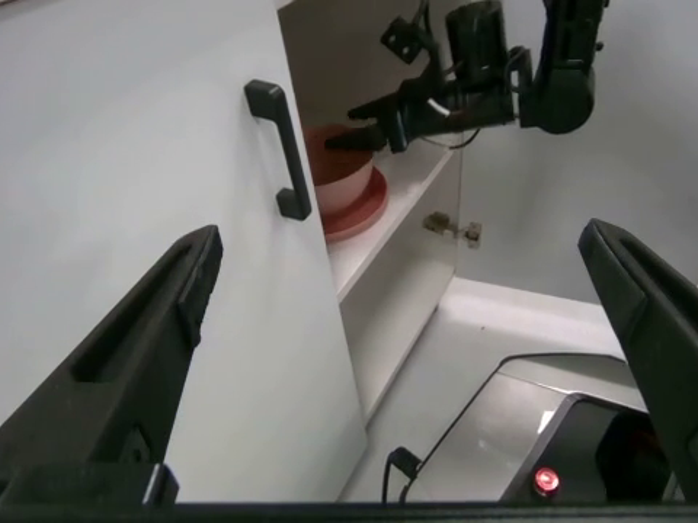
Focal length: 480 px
Of the pair the spot at pixel (336, 358) and the spot at pixel (195, 439), the one farther out is the spot at pixel (336, 358).
Along the camera's viewing axis, the black handle at (293, 150) is 307 millimeters out.
distance from the black handle at (293, 150) to the spot at pixel (223, 124) is roughly 53 millimeters
The spot at pixel (368, 345) lies at roughly 779 millimeters from the camera.
The segment joining the spot at pixel (57, 191) and the spot at pixel (368, 345) has a length of 624 millimeters.
